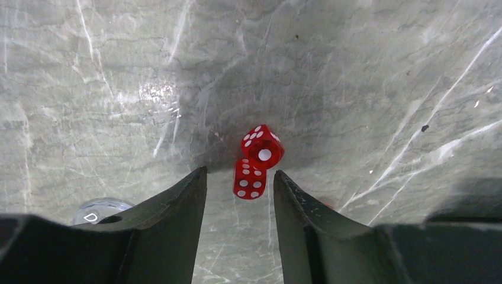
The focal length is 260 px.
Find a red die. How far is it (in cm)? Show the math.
Pixel: (250, 177)
Endpoints: (234, 178), (266, 180)
Apparent size = sqrt((266 - 234)^2 + (180 - 178)^2) = 32 px
Physical size: about 1.7 cm
Distance from the camera = focal length * physical size / apparent size = 260 * 1.7 / 32 = 13.8 cm
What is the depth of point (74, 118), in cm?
13.2
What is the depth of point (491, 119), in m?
0.148
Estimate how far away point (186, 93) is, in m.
0.129
